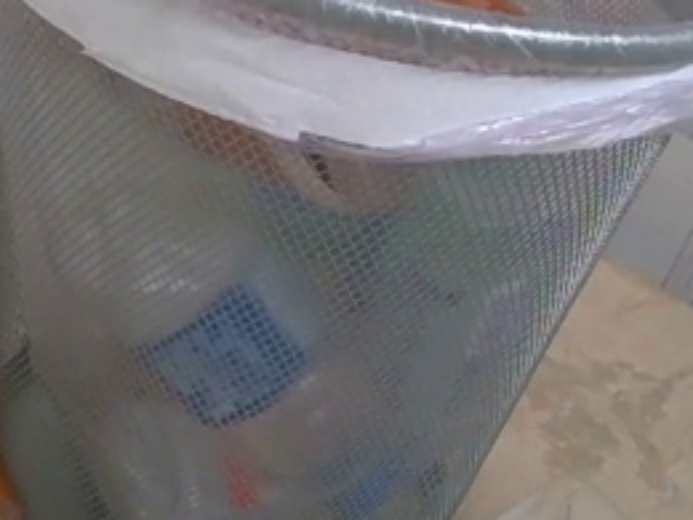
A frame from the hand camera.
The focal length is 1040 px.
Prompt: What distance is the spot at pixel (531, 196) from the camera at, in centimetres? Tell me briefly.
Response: Estimated at 28.2 centimeters.

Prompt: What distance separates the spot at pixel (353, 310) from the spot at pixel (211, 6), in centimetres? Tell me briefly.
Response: About 9.7 centimeters, straight-line.

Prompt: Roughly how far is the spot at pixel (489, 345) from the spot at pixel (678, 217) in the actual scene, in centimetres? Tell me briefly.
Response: The distance is about 49.1 centimeters.

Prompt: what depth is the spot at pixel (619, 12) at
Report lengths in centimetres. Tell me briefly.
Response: 40.6 centimeters or so.

